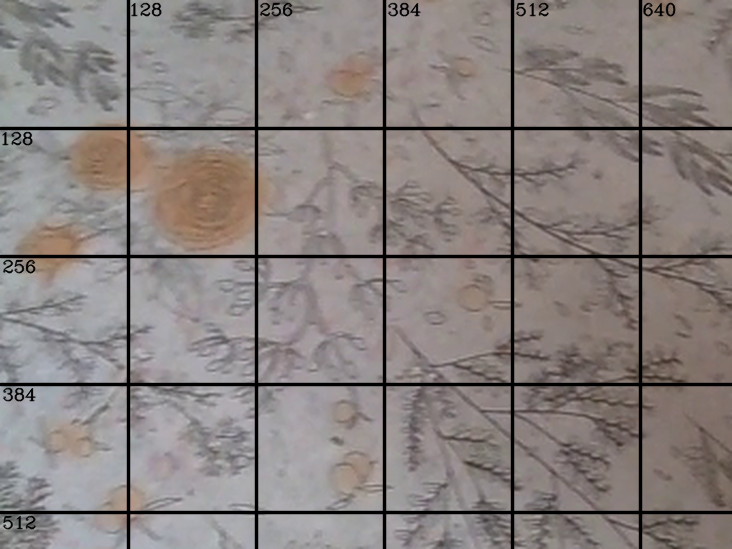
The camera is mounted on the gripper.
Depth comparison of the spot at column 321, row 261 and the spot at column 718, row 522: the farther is the spot at column 321, row 261.
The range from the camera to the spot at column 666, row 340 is twenty-six centimetres.
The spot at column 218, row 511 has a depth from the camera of twenty-four centimetres.
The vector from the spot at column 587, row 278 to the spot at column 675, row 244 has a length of three centimetres.
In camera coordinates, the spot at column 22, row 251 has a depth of twenty-eight centimetres.
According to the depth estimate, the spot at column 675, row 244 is twenty-seven centimetres from the camera.
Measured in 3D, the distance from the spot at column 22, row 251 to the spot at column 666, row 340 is twenty-one centimetres.
